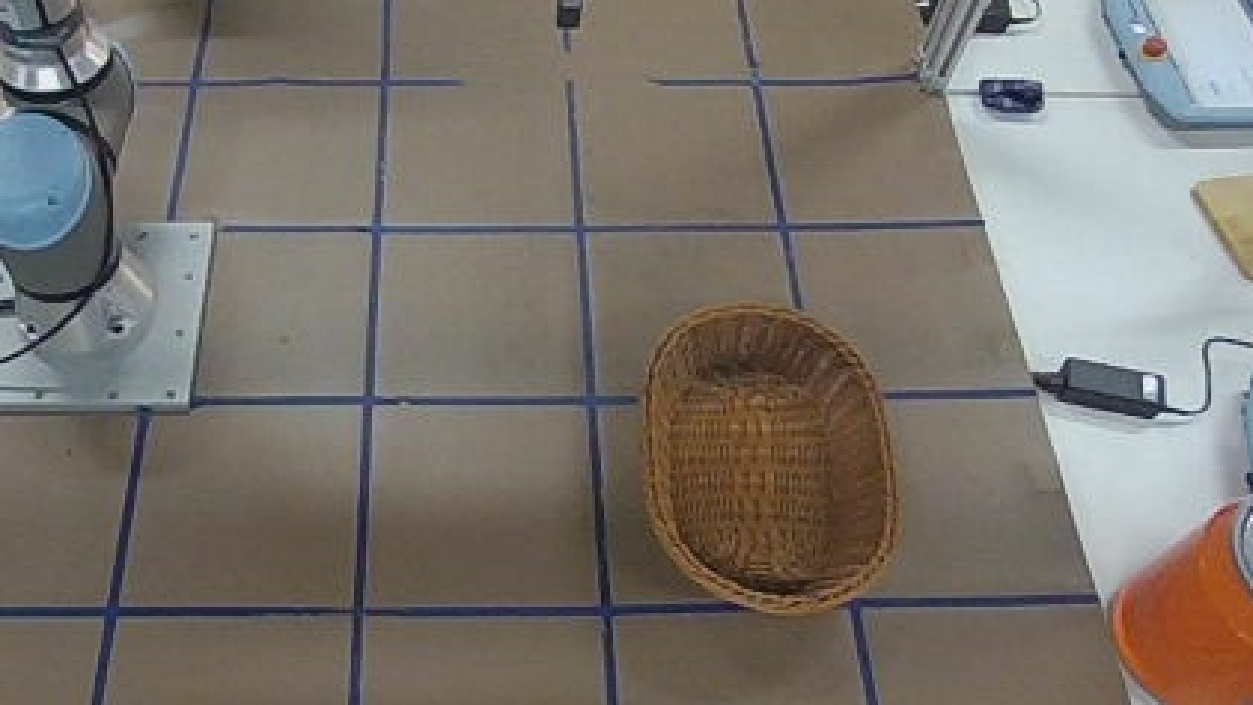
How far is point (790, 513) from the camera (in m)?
1.093
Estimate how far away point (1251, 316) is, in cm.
132.5
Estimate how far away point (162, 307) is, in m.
1.220
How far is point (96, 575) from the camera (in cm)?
108.5
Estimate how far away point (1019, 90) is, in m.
1.502
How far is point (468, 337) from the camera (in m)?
1.225
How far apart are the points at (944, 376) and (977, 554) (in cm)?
21.2
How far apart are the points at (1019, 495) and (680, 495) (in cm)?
35.1
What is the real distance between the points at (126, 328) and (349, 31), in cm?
56.1
